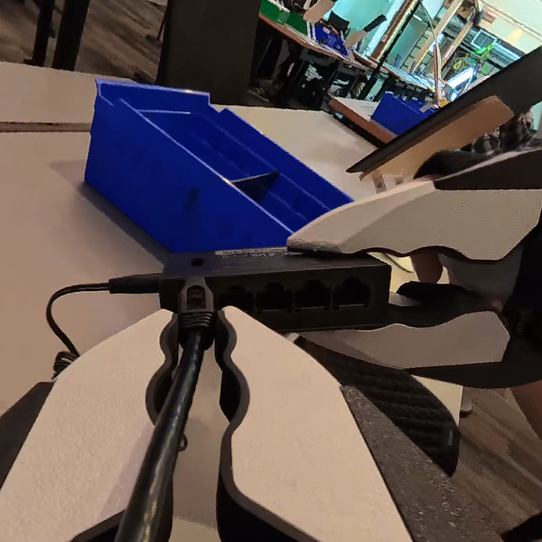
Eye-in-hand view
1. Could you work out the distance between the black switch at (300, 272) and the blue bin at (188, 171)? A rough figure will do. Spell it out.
Twenty-eight centimetres
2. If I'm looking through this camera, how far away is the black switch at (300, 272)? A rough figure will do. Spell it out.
Sixteen centimetres
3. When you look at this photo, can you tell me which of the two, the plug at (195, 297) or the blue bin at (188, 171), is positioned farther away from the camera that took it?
The blue bin
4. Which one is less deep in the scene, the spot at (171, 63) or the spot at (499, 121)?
The spot at (499, 121)
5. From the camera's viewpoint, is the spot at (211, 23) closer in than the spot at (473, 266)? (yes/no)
No
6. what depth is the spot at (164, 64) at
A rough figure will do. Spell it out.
One hundred twenty-one centimetres
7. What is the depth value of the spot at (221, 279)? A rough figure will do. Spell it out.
Fifteen centimetres
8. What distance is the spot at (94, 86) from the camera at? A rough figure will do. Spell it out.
Seventy-three centimetres
